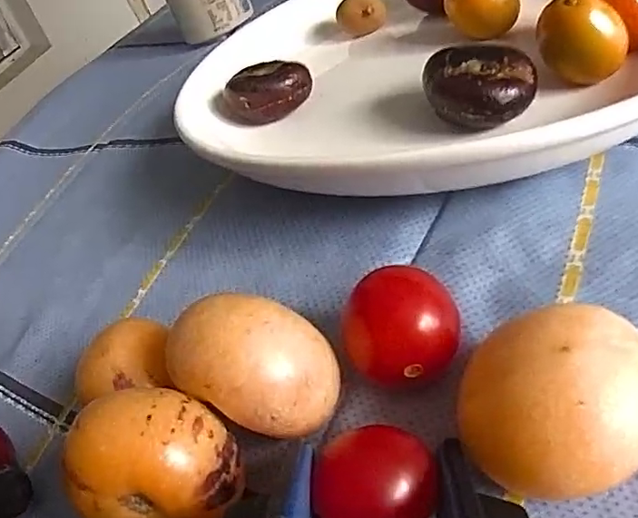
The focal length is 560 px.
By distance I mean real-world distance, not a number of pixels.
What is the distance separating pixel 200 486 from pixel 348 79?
22.4 centimetres

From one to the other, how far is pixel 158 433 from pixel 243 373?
0.024 metres

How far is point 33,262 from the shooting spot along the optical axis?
0.280 m

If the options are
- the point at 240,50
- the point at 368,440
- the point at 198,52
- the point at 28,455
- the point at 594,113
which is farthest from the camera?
the point at 198,52

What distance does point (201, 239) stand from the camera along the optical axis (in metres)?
0.231

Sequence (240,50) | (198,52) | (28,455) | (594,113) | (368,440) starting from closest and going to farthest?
(368,440), (594,113), (28,455), (240,50), (198,52)

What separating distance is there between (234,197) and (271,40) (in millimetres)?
133

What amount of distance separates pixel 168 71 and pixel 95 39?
113.9 cm

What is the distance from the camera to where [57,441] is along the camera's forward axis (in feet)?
0.588

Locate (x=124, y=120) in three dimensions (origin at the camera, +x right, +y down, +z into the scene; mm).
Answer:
(-140, -101, 376)

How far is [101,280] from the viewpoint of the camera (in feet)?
0.782

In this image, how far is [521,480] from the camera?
102mm

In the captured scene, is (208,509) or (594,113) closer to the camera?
(208,509)

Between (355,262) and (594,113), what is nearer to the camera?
(594,113)

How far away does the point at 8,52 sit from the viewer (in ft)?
4.085

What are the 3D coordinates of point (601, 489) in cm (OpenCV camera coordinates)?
(5.9, 4.7, 9.8)

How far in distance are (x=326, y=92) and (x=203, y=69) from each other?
0.069m

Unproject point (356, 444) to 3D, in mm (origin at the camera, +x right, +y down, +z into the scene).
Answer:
(7, 38, 112)

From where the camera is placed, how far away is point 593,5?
0.605 ft

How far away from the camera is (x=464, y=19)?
256 millimetres

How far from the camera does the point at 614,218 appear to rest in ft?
0.530

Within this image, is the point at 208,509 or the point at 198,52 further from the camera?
the point at 198,52

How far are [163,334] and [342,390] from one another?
0.056 m
